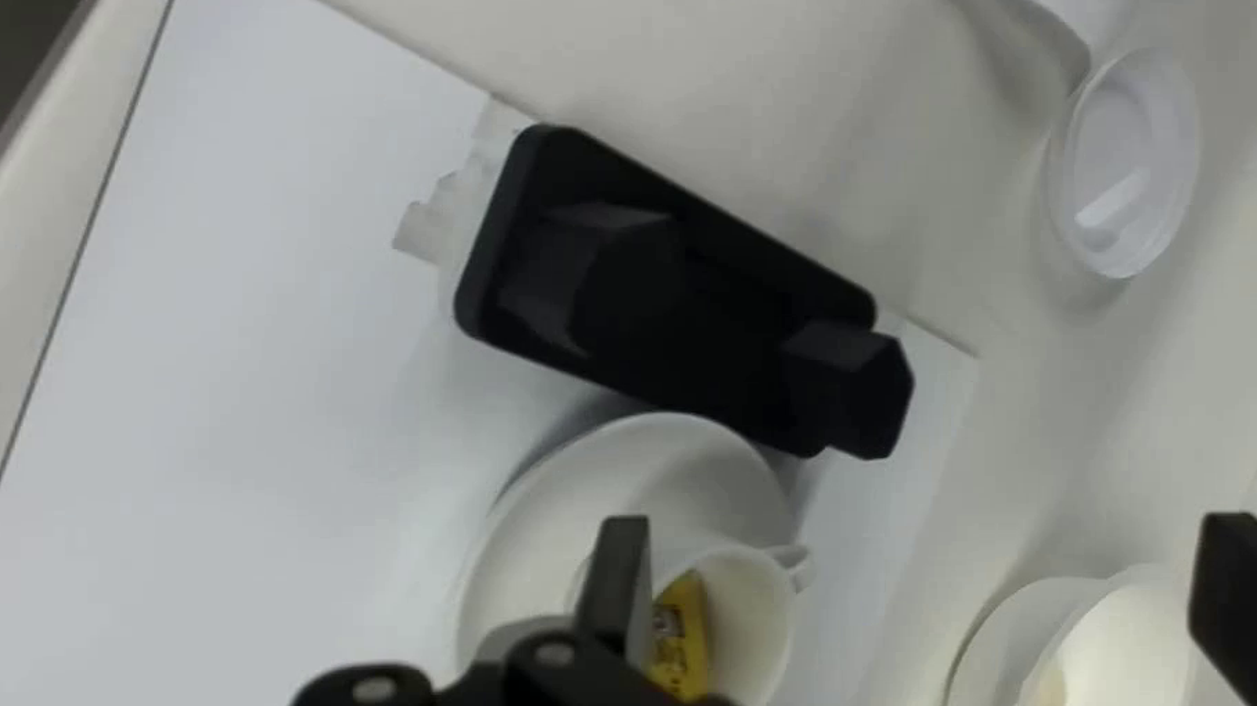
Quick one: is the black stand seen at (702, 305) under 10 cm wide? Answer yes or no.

yes

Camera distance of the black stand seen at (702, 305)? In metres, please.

~0.302 m

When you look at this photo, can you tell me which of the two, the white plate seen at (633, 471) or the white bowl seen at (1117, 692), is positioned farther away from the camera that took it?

the white bowl

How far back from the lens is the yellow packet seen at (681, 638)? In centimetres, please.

~29.4 cm

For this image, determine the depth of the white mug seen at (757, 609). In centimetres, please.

~29.4 cm

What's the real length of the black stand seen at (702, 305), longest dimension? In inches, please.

~5.3 in

